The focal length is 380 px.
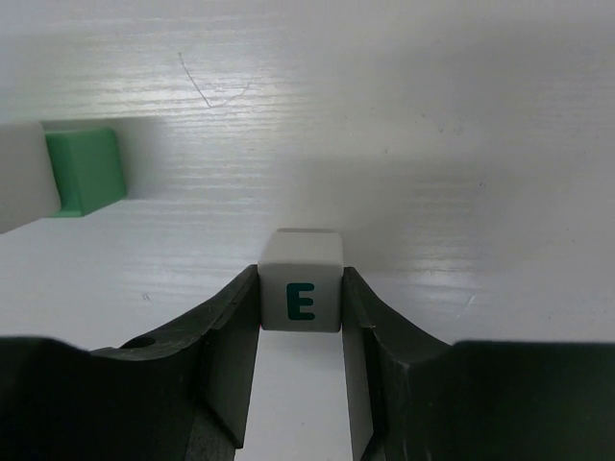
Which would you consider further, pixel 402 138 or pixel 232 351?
pixel 402 138

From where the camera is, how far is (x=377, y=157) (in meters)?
0.149

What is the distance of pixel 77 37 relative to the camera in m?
0.140

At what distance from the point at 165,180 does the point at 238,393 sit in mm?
95

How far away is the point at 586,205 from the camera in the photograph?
15.1 cm

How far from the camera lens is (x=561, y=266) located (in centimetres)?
15.9

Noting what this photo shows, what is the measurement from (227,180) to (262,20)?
6.1 centimetres

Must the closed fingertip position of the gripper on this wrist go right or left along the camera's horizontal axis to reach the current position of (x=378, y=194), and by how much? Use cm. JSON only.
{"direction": "right", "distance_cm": 3.1}

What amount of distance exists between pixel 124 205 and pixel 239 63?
0.077 m

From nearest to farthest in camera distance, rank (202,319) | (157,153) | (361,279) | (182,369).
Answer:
1. (182,369)
2. (202,319)
3. (361,279)
4. (157,153)

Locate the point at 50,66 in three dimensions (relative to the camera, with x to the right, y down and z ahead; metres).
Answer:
(-0.103, -0.062, 0.144)

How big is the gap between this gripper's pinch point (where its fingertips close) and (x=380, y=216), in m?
0.041

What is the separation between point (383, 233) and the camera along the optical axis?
159 mm

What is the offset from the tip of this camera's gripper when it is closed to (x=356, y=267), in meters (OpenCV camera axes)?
(0.024, -0.002, 0.015)

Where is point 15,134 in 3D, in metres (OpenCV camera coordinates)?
(-0.090, -0.028, 0.112)

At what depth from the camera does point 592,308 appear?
165 millimetres

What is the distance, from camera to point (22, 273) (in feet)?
0.569

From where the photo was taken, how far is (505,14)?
0.429 ft

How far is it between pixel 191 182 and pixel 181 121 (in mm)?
25

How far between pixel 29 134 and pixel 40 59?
4.7 cm

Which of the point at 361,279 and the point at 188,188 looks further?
the point at 188,188

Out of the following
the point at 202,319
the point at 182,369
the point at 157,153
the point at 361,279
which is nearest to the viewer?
the point at 182,369

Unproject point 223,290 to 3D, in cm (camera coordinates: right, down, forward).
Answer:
(-2.8, 1.9, 11.4)

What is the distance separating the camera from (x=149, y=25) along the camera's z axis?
0.451 feet

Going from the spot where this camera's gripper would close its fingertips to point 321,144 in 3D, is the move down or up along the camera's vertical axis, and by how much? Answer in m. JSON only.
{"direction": "up", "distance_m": 0.052}

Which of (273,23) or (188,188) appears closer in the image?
(273,23)

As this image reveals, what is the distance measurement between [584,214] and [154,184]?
178 millimetres
